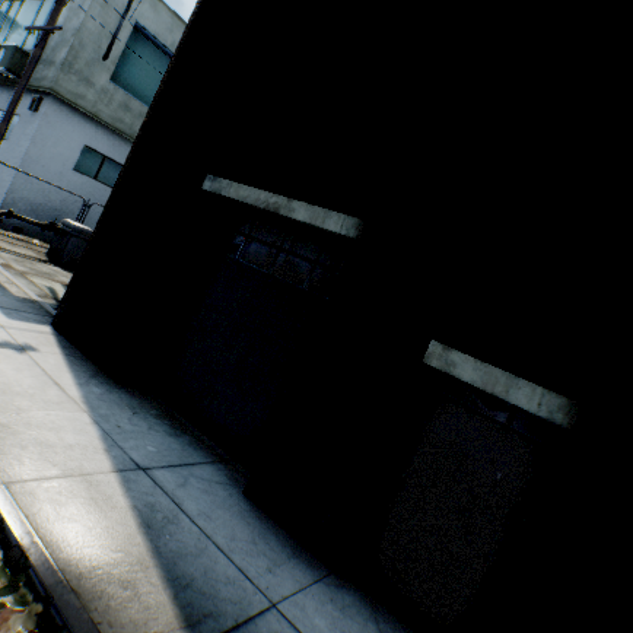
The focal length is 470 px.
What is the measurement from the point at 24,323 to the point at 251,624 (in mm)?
6123

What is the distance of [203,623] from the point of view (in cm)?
329

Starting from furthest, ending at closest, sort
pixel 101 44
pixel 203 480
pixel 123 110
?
pixel 123 110, pixel 101 44, pixel 203 480

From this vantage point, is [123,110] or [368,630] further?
[123,110]

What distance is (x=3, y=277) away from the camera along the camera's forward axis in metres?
9.48

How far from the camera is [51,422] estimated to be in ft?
15.9

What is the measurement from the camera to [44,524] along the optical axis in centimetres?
345

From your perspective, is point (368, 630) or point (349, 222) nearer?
point (368, 630)

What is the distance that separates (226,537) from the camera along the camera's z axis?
4357mm

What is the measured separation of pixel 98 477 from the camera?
430cm

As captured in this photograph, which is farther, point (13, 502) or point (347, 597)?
point (347, 597)

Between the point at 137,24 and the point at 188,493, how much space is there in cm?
1752

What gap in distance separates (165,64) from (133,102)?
2.16 m

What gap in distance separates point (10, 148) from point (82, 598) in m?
17.3

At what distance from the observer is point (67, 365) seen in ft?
21.4

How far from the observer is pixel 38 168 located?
15294mm

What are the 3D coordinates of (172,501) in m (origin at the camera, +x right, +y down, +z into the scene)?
(-1.36, 1.71, 4.51)

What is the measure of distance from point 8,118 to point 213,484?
1268cm

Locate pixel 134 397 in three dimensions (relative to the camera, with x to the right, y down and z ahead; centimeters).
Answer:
(-254, 109, 650)

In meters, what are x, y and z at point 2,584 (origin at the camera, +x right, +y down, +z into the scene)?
(-2.00, 1.68, 3.03)

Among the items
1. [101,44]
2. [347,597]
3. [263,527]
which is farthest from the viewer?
[101,44]

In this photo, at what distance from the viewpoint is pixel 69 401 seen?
547 centimetres

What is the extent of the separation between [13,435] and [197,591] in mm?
2262
